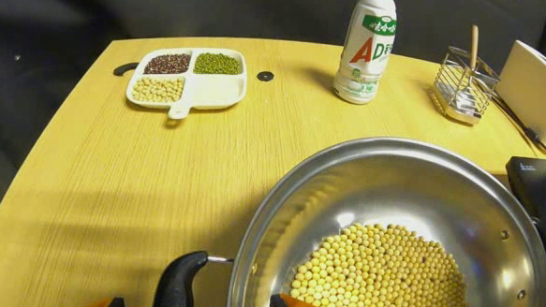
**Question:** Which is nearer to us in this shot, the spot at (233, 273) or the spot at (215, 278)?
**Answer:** The spot at (233, 273)

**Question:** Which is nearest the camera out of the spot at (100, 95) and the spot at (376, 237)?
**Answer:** The spot at (376, 237)

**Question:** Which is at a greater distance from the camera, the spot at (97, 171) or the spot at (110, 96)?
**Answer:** The spot at (110, 96)

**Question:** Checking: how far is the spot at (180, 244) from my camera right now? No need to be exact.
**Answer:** Approx. 220 millimetres

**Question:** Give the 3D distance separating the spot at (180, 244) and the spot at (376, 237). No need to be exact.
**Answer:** Approx. 172 millimetres

